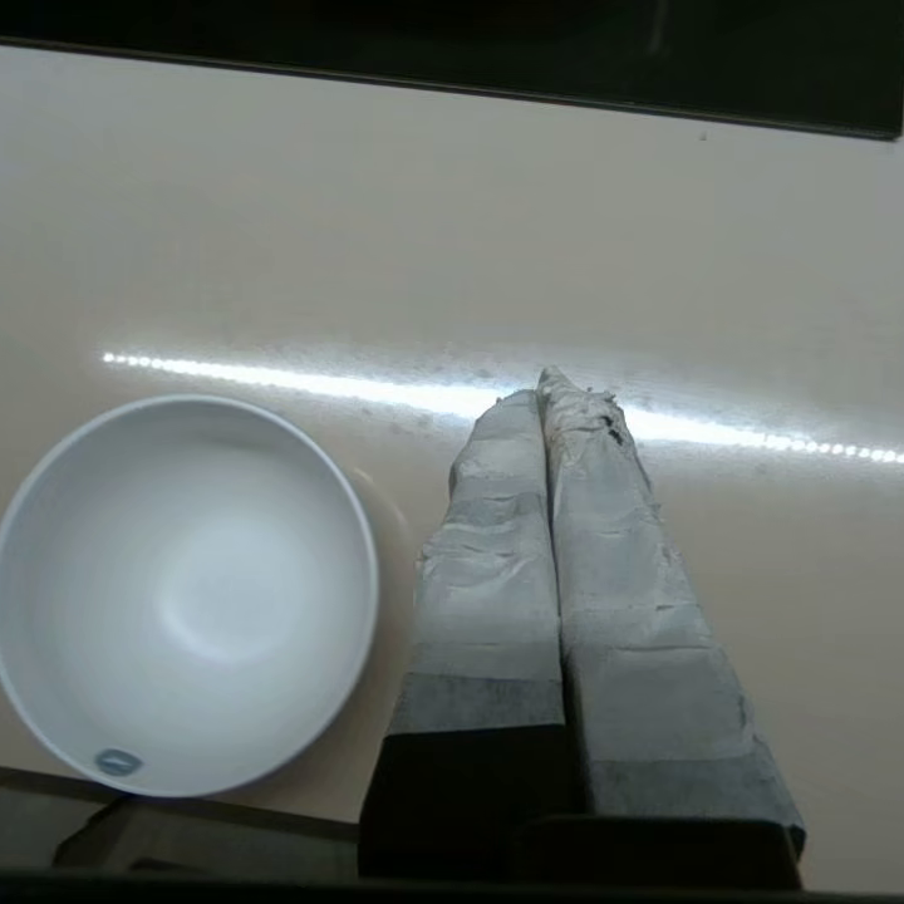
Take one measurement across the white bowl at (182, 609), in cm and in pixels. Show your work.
Real span ≈ 11.7 cm
Edge pixels: (182, 396), (182, 795)
Span in pixels = 795 − 396 = 399 px
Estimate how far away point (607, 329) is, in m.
0.303
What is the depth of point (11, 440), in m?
0.303
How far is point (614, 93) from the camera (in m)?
0.315
